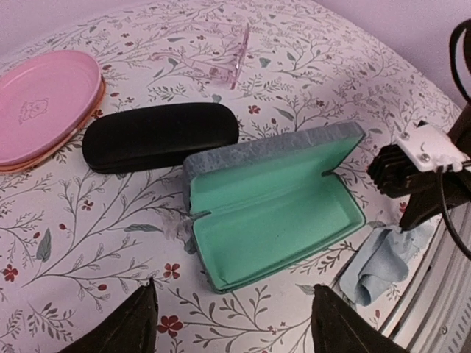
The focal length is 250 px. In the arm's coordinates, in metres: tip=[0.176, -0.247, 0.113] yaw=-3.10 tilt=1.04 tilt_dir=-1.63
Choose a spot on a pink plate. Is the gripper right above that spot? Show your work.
Pink plate: at (48, 93)
Where the gripper would land: (213, 310)
Error right in the picture ≈ -0.236 m
Error up in the picture ≈ 0.224 m
Picture right, in the arm's axes = (cos(yaw), sin(yaw)) = (cos(-3.10), sin(-3.10)) = (-0.999, -0.042)
Picture up, in the arm's axes = (-sin(yaw), cos(yaw)) = (0.042, -0.999)
Move = error right × picture right + error up × picture up = -0.236 × (-0.999, -0.042) + 0.224 × (0.042, -0.999) = (0.245, -0.214) m
Target = tip + move = (0.176, -0.247) + (0.245, -0.214) = (0.421, -0.461) m
Length of the move = √(0.245² + (-0.214)²) = 0.325 m
Lined up (within 0.02 m)? 0.325 ≥ 0.02, so no
